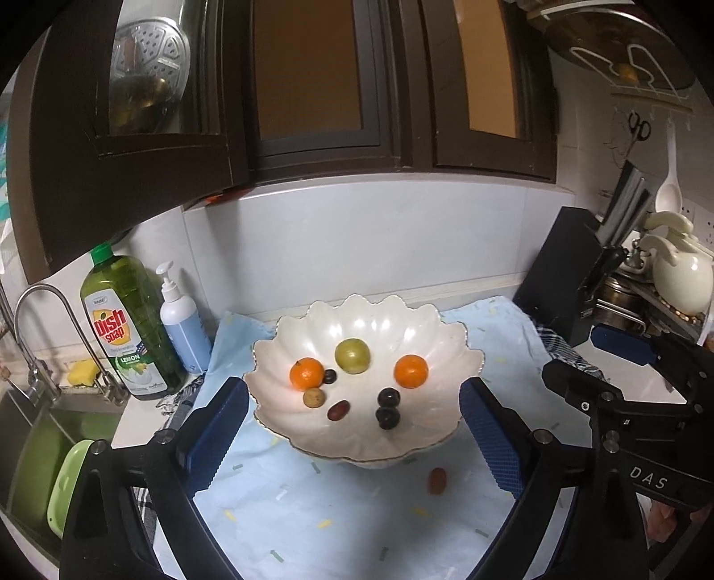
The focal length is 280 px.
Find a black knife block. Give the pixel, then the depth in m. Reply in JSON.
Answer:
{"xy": [576, 277], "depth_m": 0.327}

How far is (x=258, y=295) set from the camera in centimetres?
42.1

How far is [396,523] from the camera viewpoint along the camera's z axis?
7.70 inches

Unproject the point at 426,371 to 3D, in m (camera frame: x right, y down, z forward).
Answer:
(0.094, 0.088, 0.337)

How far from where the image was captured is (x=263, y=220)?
365mm

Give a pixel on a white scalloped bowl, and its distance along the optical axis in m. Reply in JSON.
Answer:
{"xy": [379, 321], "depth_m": 0.429}

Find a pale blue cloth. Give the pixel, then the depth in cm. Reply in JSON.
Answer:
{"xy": [313, 513], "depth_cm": 20.9}

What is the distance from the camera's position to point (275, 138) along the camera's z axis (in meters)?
0.438

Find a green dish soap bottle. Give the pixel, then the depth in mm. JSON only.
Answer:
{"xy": [127, 330], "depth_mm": 277}

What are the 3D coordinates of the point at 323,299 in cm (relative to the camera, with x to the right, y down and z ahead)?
(-5.0, -0.6, 45.1)

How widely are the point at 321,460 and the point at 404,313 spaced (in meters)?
0.248

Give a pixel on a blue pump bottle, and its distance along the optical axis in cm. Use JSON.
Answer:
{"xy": [184, 328], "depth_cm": 34.0}

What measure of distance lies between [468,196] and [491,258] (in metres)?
0.139

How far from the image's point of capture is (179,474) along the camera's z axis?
0.186 feet

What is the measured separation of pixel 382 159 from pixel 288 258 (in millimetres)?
275

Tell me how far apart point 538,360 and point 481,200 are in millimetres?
285

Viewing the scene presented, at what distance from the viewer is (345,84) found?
408 millimetres

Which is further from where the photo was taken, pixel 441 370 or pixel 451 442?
pixel 441 370

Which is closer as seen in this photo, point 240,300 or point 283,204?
point 283,204

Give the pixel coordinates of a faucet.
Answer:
[34,370]

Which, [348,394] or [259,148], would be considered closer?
[348,394]

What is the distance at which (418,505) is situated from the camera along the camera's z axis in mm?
210

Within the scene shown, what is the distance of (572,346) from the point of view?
37.4 cm
